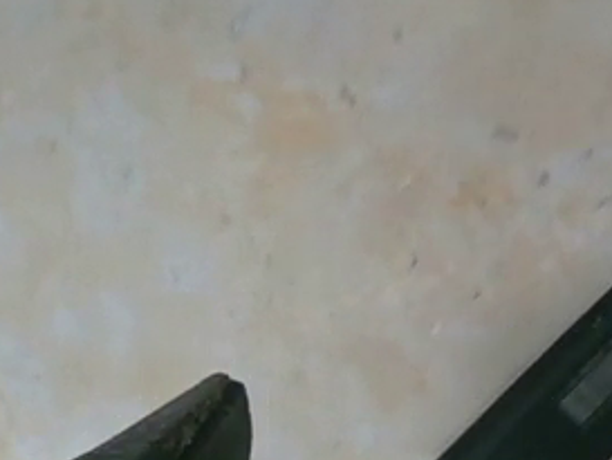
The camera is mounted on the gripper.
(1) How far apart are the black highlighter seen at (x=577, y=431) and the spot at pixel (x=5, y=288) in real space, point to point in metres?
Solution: A string stretched from the black highlighter seen at (x=577, y=431) to the spot at pixel (x=5, y=288) would measure 0.153 m.
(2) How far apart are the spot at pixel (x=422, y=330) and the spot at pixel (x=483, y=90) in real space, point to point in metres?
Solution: A string stretched from the spot at pixel (x=422, y=330) to the spot at pixel (x=483, y=90) would measure 0.057 m.
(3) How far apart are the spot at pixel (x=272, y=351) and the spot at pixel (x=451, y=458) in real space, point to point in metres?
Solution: A string stretched from the spot at pixel (x=272, y=351) to the spot at pixel (x=451, y=458) would measure 0.054 m.
